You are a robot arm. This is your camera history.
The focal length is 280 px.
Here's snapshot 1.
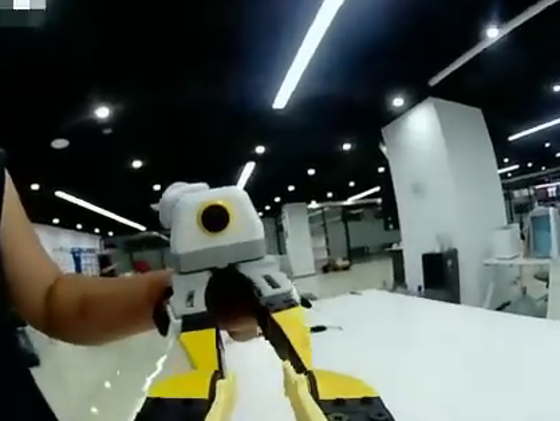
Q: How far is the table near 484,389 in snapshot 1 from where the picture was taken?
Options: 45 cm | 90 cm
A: 45 cm
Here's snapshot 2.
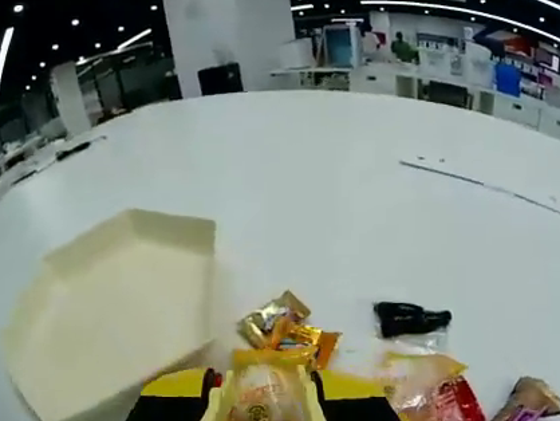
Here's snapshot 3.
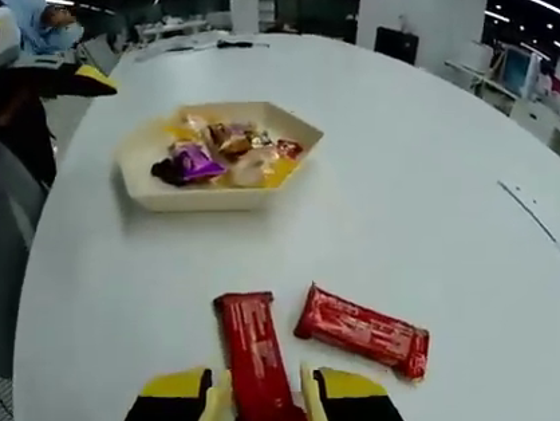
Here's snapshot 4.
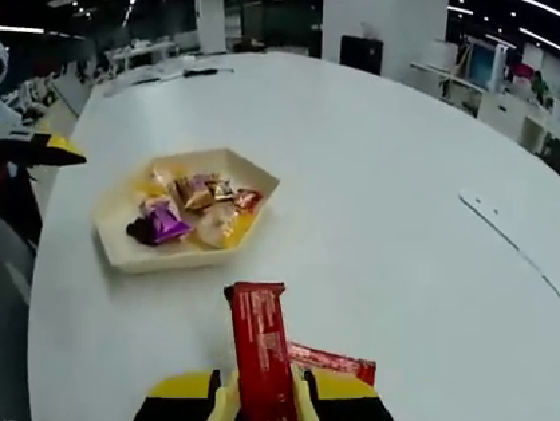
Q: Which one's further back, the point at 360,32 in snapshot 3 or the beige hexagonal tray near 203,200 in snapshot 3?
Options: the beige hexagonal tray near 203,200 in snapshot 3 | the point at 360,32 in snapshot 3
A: the point at 360,32 in snapshot 3
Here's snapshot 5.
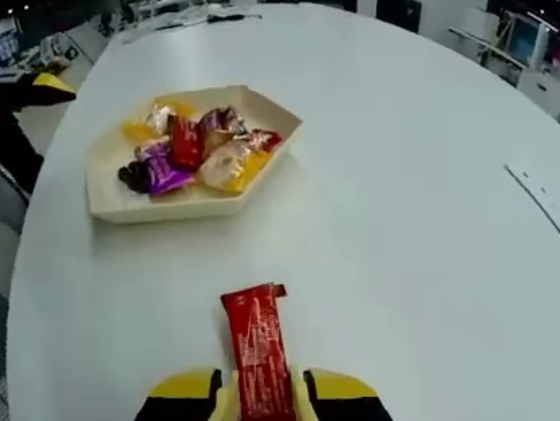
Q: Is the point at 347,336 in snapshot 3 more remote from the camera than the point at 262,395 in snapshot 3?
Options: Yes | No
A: Yes
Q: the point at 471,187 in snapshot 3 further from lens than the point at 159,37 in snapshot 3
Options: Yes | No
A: No
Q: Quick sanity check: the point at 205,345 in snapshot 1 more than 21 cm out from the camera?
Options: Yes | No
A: No
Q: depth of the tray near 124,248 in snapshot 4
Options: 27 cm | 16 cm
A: 27 cm
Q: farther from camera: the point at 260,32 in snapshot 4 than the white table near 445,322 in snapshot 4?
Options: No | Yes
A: Yes
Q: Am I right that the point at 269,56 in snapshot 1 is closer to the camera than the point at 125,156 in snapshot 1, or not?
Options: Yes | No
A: Yes
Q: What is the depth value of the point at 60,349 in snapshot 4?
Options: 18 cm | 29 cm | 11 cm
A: 18 cm
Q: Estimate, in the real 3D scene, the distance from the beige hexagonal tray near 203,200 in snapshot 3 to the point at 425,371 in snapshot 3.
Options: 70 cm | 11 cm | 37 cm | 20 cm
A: 20 cm
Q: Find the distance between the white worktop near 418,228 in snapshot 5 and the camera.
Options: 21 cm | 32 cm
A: 21 cm
